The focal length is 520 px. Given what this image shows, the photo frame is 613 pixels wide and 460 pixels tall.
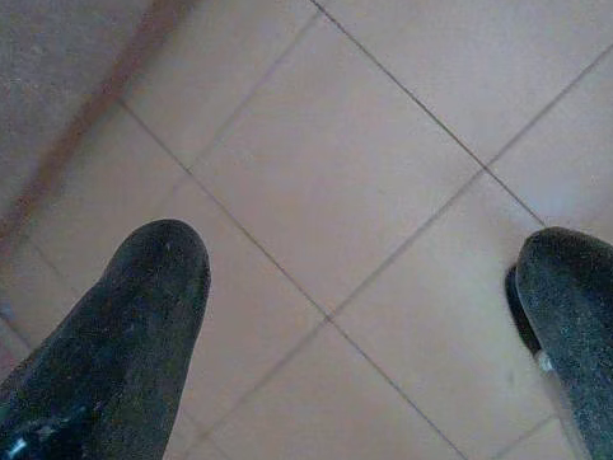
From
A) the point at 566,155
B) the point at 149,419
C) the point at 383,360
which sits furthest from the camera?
the point at 383,360

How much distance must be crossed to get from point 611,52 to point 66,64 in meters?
0.613

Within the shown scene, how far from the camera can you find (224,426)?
80.9 centimetres

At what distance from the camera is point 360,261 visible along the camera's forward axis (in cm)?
69.9

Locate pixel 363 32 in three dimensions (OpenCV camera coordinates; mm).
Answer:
(74, -256, 664)

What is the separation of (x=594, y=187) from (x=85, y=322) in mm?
654

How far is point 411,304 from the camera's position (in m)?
0.680

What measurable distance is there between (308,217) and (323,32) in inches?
9.74

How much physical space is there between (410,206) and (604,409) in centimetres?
60.7

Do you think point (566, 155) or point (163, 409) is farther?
point (566, 155)

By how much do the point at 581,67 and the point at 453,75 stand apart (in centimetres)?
14.9

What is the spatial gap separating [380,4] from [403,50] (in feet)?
0.215

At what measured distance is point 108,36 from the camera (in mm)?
585

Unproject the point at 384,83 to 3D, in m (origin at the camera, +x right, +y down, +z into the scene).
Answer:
(0.102, -0.190, 0.662)

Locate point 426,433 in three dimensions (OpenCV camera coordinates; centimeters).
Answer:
(16.7, 28.4, 69.9)

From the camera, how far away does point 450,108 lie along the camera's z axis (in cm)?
64.2

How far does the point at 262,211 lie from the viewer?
0.735 m

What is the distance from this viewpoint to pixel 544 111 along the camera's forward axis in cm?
60.6

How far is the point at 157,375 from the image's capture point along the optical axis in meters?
0.074

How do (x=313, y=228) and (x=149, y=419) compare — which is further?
(x=313, y=228)

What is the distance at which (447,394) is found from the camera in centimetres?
68.3

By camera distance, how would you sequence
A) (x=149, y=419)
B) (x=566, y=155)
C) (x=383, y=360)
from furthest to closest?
1. (x=383, y=360)
2. (x=566, y=155)
3. (x=149, y=419)
